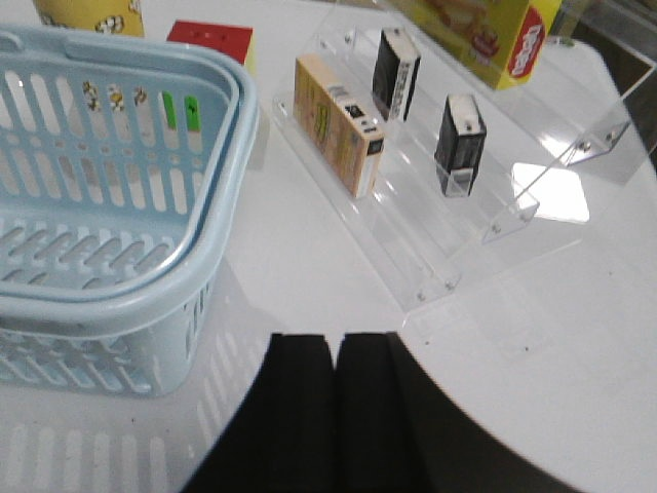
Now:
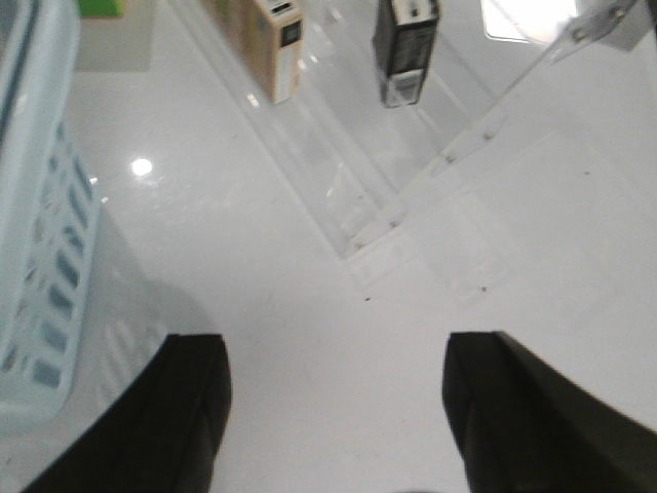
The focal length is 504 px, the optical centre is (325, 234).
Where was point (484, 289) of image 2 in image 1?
[526, 349]
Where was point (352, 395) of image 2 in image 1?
hidden
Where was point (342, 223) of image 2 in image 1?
[405, 286]
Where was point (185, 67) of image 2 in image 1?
[290, 170]
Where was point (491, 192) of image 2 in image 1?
[529, 277]
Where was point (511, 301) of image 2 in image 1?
[550, 361]
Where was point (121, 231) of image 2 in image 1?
[234, 274]
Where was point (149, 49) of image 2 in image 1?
[265, 157]
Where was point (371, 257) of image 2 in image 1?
[429, 313]
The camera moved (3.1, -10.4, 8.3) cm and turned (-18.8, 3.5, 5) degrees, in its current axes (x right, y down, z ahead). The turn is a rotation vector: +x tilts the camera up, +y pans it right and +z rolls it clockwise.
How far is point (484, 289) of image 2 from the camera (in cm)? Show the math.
In image 1: (526, 349)
Lens distortion: small
With the camera's turn undone = (526, 349) rotated by (18.8, -3.5, -5) degrees = (490, 165)
Parallax in y = 165 - 289 = -124 px
Pixels from centre = 165 - 234 = -69 px
Depth = (focal length · move down - pixels from centre · move ahead) / parallax = (504 · (-10.4) - (-69) · 8.3) / (-124) = (-5241.6 - (-572.7)) / (-124) = -4668.9 / (-124) = 37.7 cm
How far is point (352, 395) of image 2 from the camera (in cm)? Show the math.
In image 1: hidden, so can't triangulate
Estimated depth ≈ 33.7 cm
